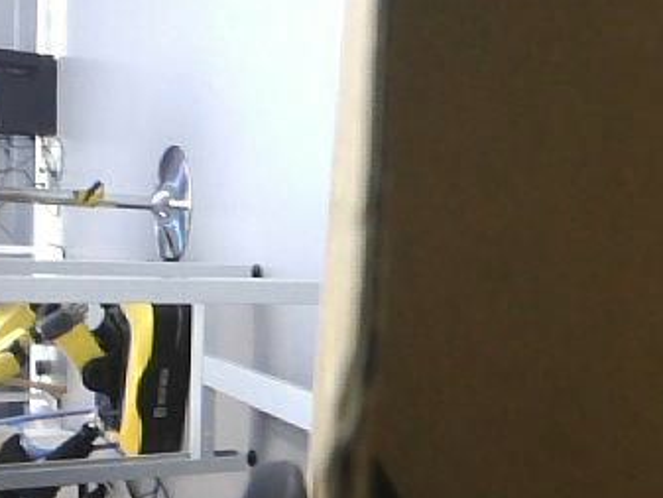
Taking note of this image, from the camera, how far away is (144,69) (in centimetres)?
406.7

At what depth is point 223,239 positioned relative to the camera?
3144mm

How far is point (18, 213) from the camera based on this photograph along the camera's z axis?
18.697 feet

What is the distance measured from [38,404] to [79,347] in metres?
1.181

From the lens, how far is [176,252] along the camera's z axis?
140.26 inches

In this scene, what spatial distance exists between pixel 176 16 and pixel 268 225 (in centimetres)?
127.0

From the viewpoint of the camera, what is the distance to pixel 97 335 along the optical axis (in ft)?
11.454

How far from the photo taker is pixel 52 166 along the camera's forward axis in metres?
5.559

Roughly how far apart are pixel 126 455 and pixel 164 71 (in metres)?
1.478

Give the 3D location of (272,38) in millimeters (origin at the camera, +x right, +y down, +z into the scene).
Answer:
(-171, -609, 2830)

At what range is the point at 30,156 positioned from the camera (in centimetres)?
573.2

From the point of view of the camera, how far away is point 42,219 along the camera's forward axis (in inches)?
218.36

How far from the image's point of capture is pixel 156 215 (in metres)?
3.733

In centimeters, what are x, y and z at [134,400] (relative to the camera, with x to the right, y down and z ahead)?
(-68.9, 53.2, 338.2)

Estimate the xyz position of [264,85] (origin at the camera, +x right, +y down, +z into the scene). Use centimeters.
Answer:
(-19.6, -47.9, 286.2)

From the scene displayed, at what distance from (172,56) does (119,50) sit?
2.786 ft
